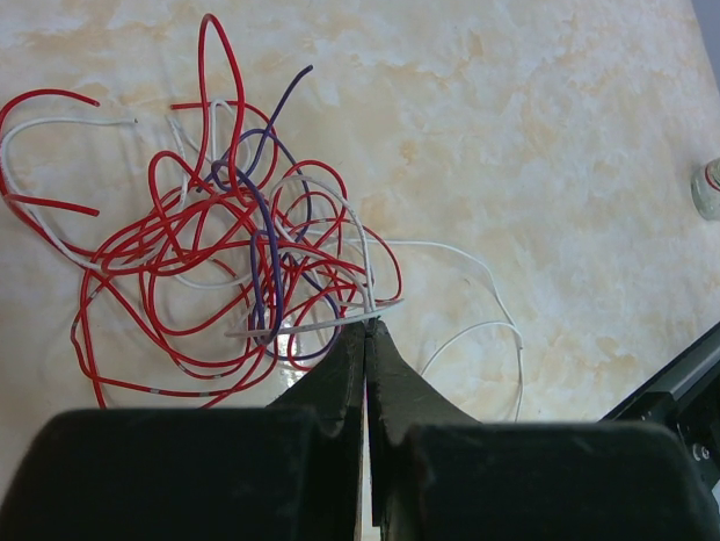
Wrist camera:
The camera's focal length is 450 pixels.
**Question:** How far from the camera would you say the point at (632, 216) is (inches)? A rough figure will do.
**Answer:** It's 15 inches away.

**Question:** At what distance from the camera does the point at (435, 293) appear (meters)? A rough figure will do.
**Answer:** Somewhere near 0.26 meters.

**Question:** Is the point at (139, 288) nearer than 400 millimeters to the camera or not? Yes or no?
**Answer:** yes

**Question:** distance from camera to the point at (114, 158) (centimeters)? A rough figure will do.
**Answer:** That's 18 centimeters.

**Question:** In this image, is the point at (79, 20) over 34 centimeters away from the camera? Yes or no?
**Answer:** no

